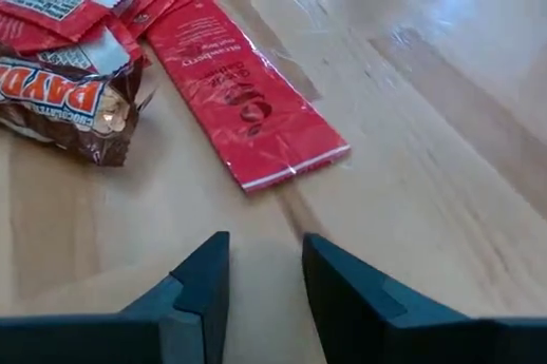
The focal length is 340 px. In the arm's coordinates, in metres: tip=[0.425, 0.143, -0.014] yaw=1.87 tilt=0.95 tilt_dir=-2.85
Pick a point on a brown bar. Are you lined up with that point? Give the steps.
Brown bar: at (43, 95)
Where the gripper would land, going straight down: (273, 252)
Error right in the picture ~ -0.081 m
Error up in the picture ~ 0.049 m
Picture right, in the arm's axes = (cos(yaw), sin(yaw)) = (cos(1.87), sin(1.87)) = (-0.295, 0.956)
Picture up, in the arm's axes = (-sin(yaw), cos(yaw)) = (-0.956, -0.295)
Move = error right * picture right + error up * picture up = -0.081 * (-0.295, 0.956) + 0.049 * (-0.956, -0.295) = (-0.023, -0.092) m
New position = tip + move = (0.425, 0.143) + (-0.023, -0.092) = (0.402, 0.051) m
Length of the move = sqrt((-0.023)**2 + (-0.092)**2) = 0.095 m
Lined up (within 0.02 m)? 0.095 >= 0.02, so no
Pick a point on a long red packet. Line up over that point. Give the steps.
Long red packet: at (243, 106)
Where the gripper would land, going straight down: (273, 252)
Error right in the picture ~ -0.010 m
Error up in the picture ~ 0.066 m
Picture right, in the arm's axes = (cos(yaw), sin(yaw)) = (cos(1.87), sin(1.87)) = (-0.295, 0.956)
Picture up, in the arm's axes = (-sin(yaw), cos(yaw)) = (-0.956, -0.295)
Move = error right * picture right + error up * picture up = -0.010 * (-0.295, 0.956) + 0.066 * (-0.956, -0.295) = (-0.060, -0.029) m
New position = tip + move = (0.425, 0.143) + (-0.060, -0.029) = (0.365, 0.114) m
Length of the move = sqrt((-0.060)**2 + (-0.029)**2) = 0.067 m
Lined up before the move (within 0.02 m)? 0.067 >= 0.02, so no
